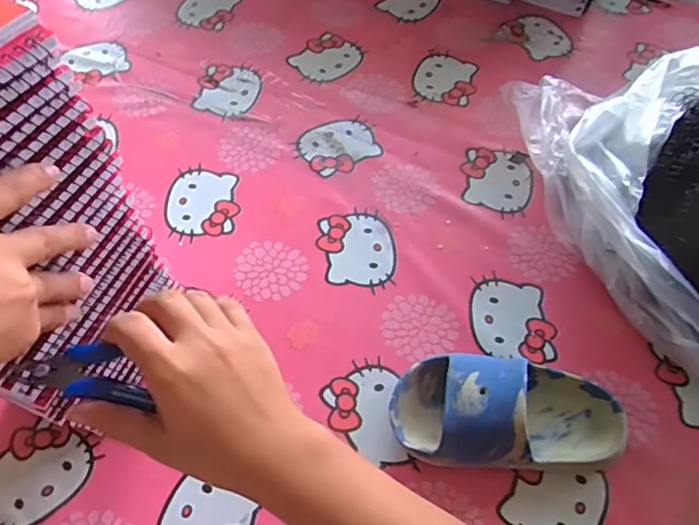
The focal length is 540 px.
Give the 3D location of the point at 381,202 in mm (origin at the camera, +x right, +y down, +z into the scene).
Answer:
(33, -60, 543)

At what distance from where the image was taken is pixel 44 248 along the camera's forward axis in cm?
27.4

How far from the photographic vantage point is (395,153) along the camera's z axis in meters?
0.574

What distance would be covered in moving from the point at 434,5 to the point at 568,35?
0.576ft

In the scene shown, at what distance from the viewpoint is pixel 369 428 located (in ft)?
1.410

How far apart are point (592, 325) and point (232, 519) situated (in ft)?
1.123

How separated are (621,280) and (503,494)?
8.09 inches

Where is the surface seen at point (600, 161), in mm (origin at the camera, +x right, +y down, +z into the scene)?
(218, -88, 460)

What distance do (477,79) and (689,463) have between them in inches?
17.60

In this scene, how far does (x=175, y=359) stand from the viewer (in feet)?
0.923

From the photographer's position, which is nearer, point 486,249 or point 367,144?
point 486,249

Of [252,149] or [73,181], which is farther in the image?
[252,149]

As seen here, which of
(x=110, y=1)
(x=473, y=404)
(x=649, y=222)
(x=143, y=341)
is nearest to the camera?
(x=143, y=341)

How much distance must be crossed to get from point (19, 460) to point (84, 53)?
0.472m

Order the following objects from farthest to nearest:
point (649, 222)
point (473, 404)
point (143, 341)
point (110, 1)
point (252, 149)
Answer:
point (110, 1)
point (252, 149)
point (649, 222)
point (473, 404)
point (143, 341)

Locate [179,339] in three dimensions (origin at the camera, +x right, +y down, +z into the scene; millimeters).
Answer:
(-92, 41, 293)

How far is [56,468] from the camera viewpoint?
0.419 m

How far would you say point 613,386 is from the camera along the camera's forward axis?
43.9 centimetres

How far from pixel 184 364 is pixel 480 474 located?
251mm

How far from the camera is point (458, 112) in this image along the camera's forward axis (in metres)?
0.605

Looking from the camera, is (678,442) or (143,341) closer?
(143,341)

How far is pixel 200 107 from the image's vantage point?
615mm

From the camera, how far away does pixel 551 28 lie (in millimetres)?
680
